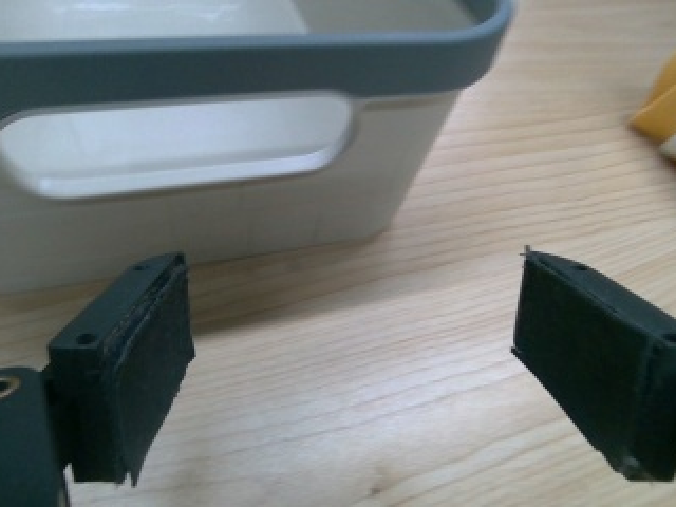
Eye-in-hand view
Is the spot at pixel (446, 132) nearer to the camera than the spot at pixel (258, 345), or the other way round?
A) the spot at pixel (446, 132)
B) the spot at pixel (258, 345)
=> B
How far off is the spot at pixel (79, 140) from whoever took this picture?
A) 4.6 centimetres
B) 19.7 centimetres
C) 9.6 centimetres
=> B
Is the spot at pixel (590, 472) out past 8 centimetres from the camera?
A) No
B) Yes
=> B
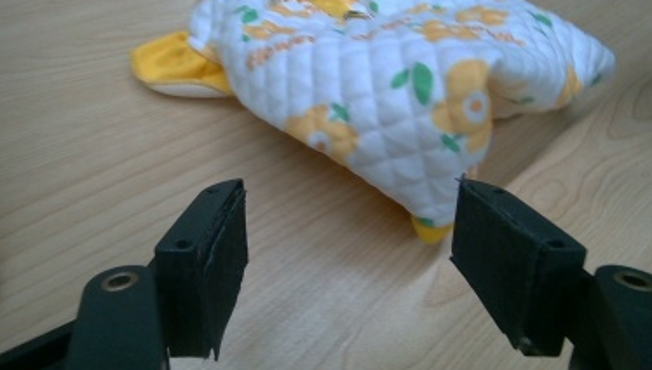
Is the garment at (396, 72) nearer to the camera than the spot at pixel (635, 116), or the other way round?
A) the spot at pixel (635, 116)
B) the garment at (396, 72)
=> B
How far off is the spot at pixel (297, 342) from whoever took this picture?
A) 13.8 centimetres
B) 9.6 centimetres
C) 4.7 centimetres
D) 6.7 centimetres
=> A
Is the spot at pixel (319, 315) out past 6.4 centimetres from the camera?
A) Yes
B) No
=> A
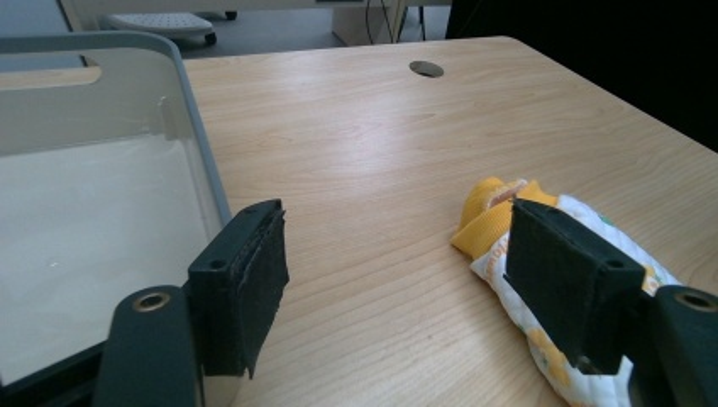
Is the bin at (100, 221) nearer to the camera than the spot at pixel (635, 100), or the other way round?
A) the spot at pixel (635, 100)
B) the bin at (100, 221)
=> B
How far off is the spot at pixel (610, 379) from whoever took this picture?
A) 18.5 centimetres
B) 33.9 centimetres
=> A
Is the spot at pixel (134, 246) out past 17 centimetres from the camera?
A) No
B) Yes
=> B
